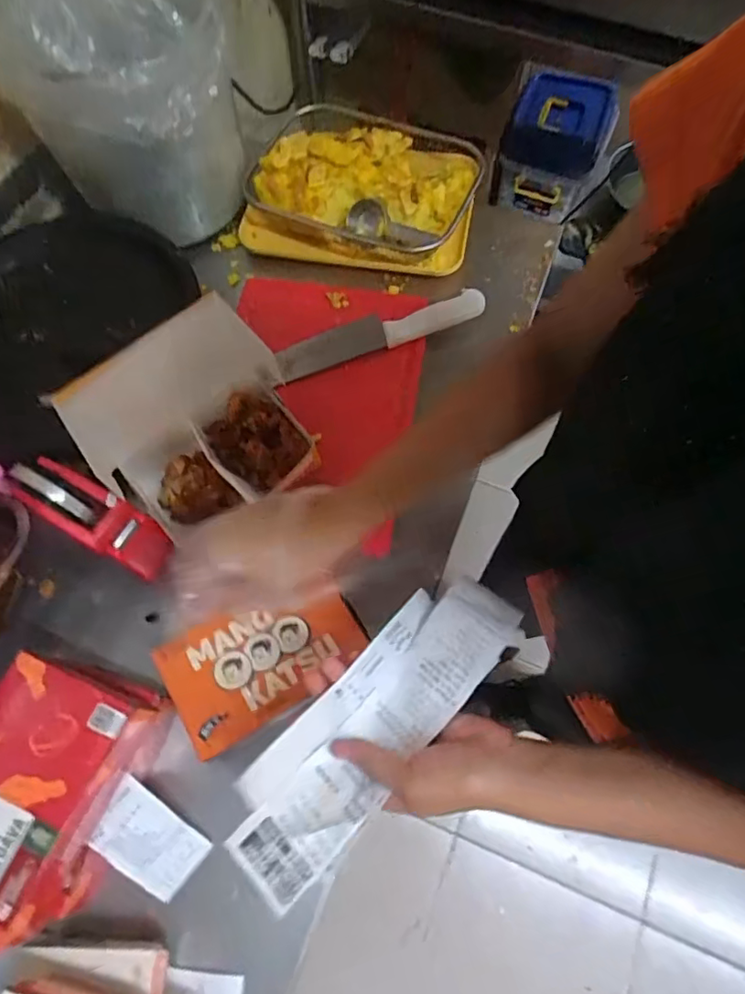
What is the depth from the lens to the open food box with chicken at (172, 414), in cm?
56.0
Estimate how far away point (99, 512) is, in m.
0.545
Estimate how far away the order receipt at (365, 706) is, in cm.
38.8
